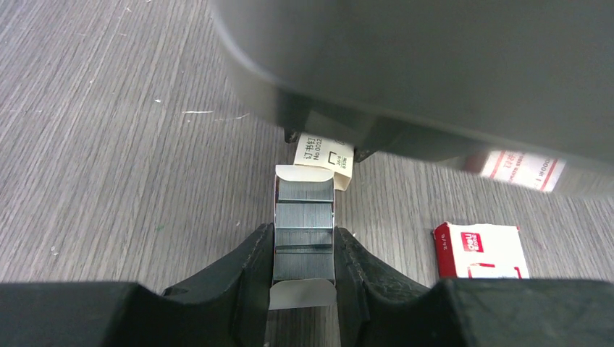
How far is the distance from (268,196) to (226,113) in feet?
0.192

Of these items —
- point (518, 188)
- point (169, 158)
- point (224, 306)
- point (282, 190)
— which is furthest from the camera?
point (518, 188)

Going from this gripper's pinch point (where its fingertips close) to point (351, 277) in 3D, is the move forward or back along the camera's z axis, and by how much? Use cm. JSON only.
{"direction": "back", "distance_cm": 6.9}

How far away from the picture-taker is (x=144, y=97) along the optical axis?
7.21 inches

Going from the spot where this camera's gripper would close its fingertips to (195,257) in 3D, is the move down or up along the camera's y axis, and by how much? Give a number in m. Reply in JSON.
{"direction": "down", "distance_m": 0.021}

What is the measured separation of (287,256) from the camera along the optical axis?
13.4cm

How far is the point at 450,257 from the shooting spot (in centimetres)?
15.2

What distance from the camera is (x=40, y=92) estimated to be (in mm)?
176

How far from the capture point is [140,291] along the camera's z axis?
0.121 ft

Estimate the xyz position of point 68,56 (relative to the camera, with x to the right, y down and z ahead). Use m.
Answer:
(-0.146, -0.073, 0.189)

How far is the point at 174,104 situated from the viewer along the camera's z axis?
0.184m

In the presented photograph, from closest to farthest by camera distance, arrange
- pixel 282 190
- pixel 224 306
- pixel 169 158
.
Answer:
pixel 224 306, pixel 282 190, pixel 169 158

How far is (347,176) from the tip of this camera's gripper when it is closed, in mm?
31

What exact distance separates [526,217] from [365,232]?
0.098 metres

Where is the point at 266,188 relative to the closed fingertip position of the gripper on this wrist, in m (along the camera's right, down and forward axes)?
(-0.019, -0.011, 0.019)

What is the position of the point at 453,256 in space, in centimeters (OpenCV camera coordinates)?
(7.0, 3.9, 14.9)

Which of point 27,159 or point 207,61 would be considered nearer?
point 27,159

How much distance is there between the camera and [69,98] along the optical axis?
0.176 meters

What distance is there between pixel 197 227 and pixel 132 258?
0.104ft

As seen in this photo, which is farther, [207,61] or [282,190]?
[207,61]

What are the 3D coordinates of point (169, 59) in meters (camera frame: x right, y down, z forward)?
(-0.088, -0.074, 0.198)

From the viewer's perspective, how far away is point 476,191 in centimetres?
18.4

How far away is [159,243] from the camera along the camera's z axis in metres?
0.149

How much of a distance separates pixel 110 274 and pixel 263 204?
0.431ft

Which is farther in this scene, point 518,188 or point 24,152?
point 518,188

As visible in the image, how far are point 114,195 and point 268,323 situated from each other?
99 millimetres

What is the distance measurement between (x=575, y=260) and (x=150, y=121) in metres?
0.250
